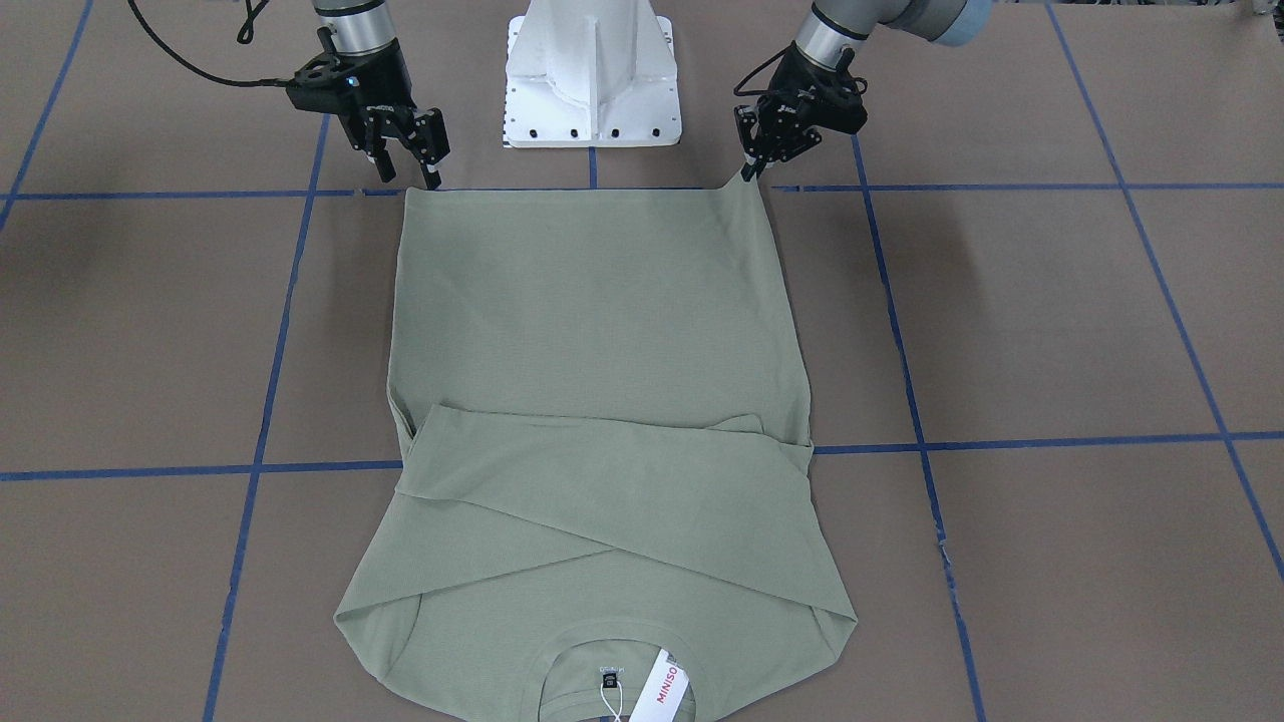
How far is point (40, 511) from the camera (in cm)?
77.8
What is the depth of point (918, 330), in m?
0.93
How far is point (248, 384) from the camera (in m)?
0.85
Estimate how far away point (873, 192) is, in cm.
101.9
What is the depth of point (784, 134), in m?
0.89
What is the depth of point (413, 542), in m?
0.77
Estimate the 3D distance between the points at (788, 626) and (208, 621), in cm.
62.4
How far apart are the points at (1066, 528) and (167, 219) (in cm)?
122.6
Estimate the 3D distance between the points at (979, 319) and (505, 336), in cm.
63.2
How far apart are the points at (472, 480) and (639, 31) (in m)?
0.67
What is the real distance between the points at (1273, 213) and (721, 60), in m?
0.86
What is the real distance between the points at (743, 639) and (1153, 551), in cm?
49.9
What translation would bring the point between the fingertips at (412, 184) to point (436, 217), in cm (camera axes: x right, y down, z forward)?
1.6, 3.2, 5.1
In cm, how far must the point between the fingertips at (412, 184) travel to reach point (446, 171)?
10.5
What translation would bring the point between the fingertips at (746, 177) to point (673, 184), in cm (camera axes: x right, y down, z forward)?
-9.9, -0.5, 5.2
